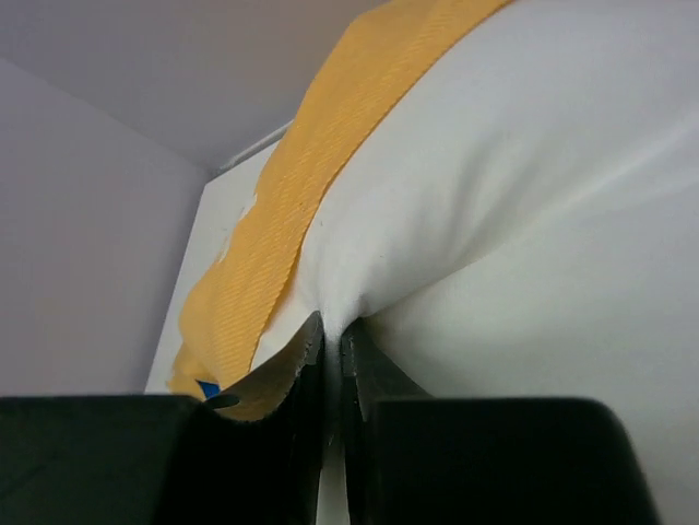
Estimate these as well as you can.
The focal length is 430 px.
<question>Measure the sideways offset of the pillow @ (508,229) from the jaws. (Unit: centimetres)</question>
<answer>5.8 centimetres to the right.</answer>
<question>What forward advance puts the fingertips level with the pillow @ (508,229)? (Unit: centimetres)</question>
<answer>2.2 centimetres.</answer>
